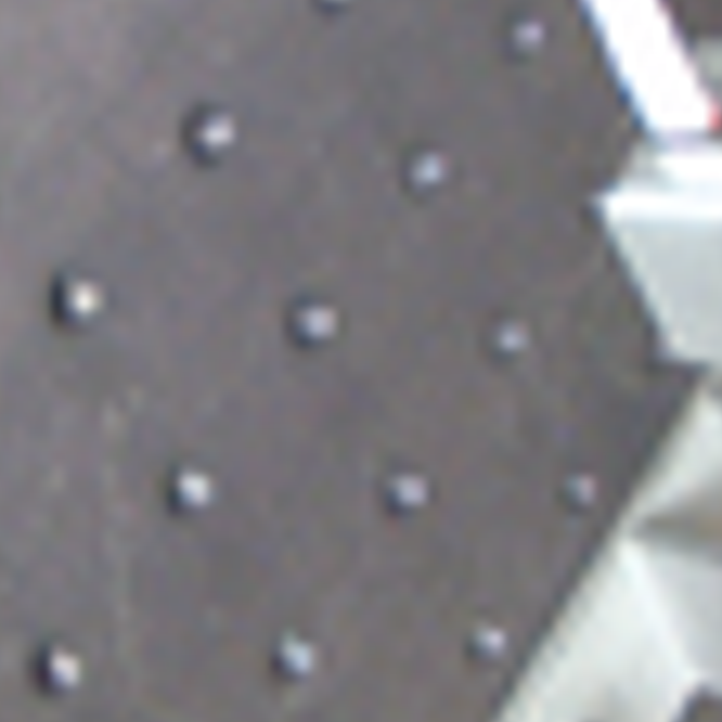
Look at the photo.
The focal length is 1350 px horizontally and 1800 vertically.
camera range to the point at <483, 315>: 0.205 m
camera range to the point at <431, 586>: 0.202 m
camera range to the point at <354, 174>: 0.190 m
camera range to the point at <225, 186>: 0.178 m
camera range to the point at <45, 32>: 0.162 m
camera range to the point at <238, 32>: 0.178 m
